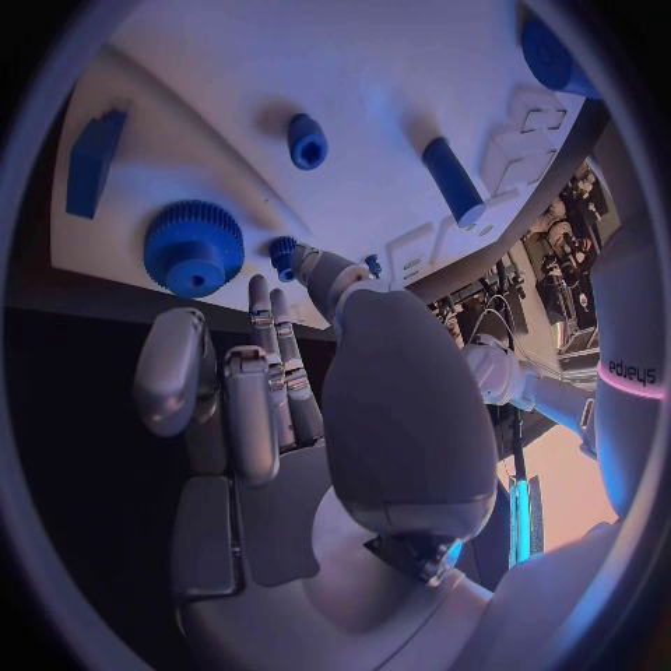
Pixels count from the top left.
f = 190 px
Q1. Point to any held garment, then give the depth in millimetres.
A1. not found

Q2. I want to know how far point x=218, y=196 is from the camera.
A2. 75 millimeters

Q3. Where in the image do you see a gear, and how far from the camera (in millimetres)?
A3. x=193, y=248, 78 millimeters

